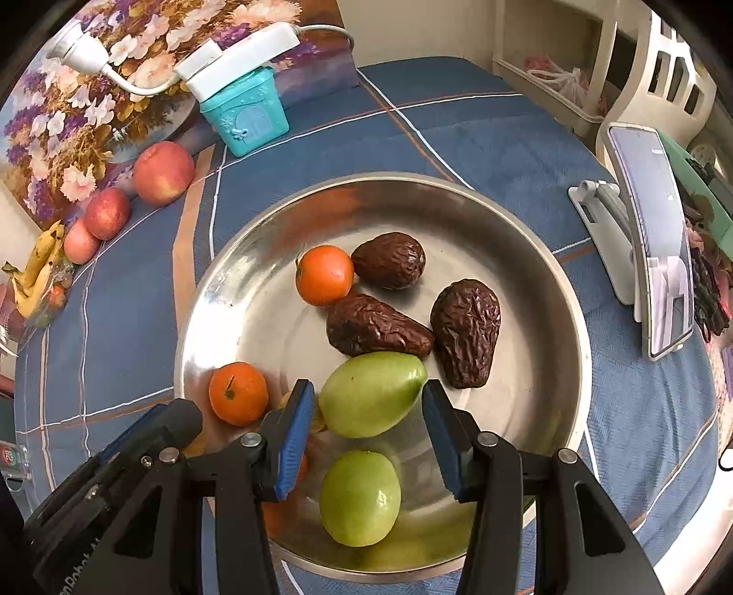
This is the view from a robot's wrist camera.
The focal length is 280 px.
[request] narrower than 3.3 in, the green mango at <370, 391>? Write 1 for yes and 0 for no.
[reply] 1
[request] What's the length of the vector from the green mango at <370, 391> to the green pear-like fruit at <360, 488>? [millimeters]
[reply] 45 mm
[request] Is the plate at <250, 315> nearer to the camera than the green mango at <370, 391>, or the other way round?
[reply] the green mango
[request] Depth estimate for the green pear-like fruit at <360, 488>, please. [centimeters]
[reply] 10.6 cm
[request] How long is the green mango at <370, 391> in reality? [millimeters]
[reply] 52 mm
